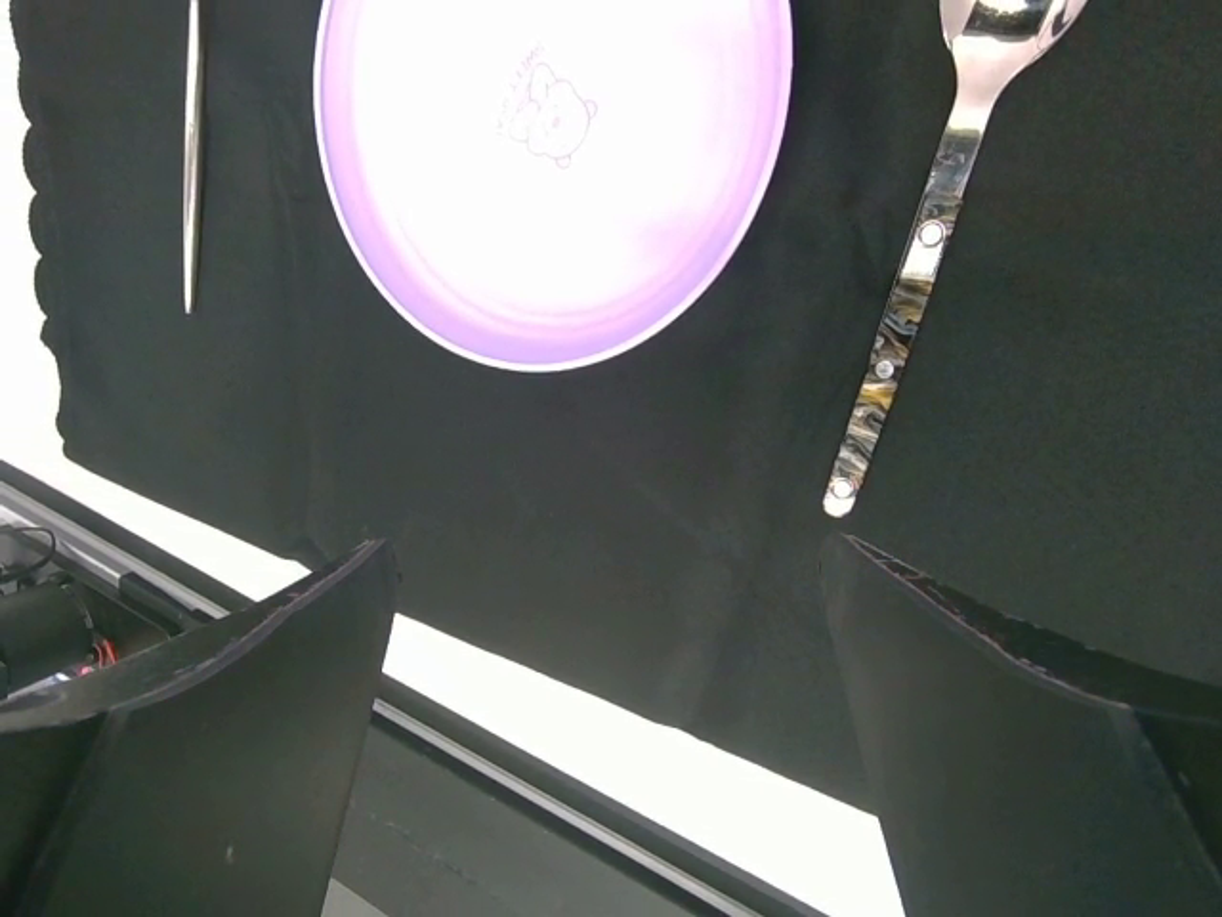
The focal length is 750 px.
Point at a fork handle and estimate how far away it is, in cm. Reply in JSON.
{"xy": [936, 220], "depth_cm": 25.5}
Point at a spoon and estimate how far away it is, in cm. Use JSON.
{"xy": [995, 37], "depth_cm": 23.6}
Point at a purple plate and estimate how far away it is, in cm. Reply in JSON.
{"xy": [548, 167], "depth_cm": 30.8}
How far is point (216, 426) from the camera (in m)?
0.441
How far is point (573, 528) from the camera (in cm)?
34.7
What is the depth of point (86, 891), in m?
0.066
